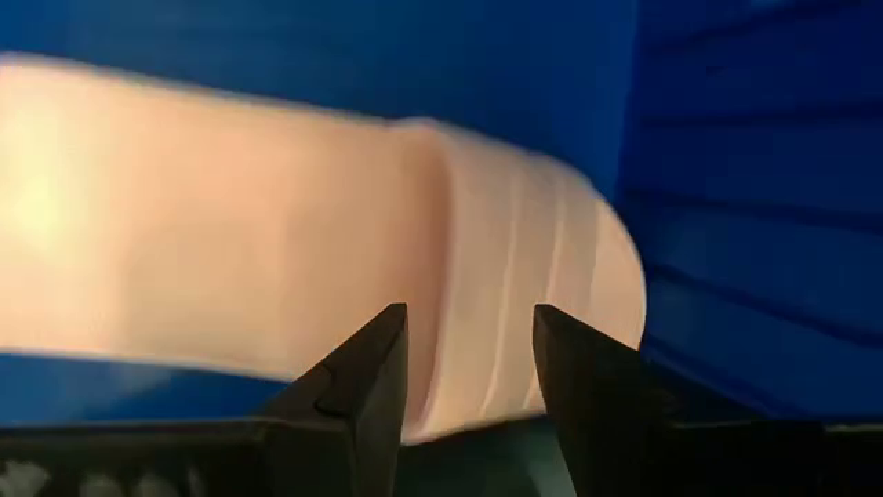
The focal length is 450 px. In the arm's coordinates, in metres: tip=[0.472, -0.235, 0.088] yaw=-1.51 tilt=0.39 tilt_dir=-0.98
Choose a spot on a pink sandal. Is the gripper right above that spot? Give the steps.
Pink sandal: at (469, 276)
Spot straight below the gripper: (454, 300)
Gap right in the picture: about 0.004 m
Gap up in the picture: about 0.007 m
Picture right, in the arm's axes = (cos(yaw), sin(yaw)) = (cos(-1.51), sin(-1.51)) = (0.061, -0.998)
Picture up, in the arm's axes = (-sin(yaw), cos(yaw)) = (0.998, 0.061)
Move = gap right * picture right + gap up * picture up = 0.004 * (0.061, -0.998) + 0.007 * (0.998, 0.061) = (0.007, -0.004) m
Goal = tip + move = (0.472, -0.235) + (0.007, -0.004) = (0.479, -0.239) m
Distance to move = sqrt(0.007^2 + (-0.004)^2) = 0.008 m
Lined up (within 0.02 m)? 0.008 < 0.02, so yes
